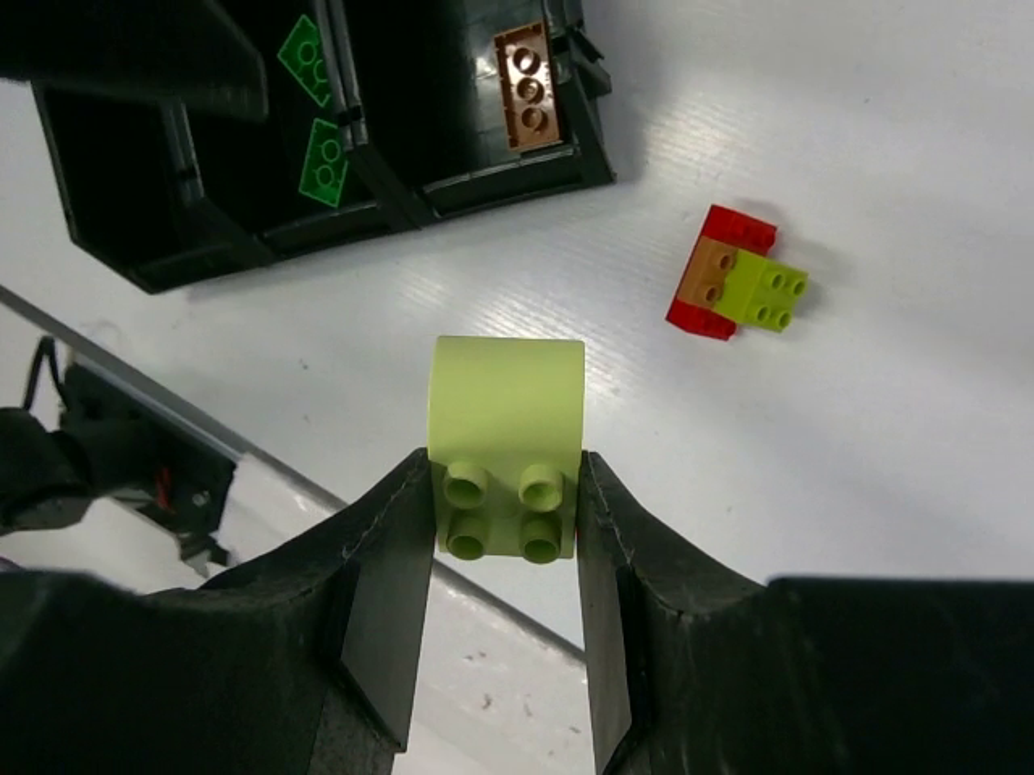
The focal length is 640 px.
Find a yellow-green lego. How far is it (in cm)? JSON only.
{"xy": [508, 444], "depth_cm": 12.9}
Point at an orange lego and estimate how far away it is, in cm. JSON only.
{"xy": [532, 84], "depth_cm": 35.2}
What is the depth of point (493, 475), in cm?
13.2
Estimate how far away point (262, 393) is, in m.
0.49
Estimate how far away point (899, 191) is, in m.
0.30
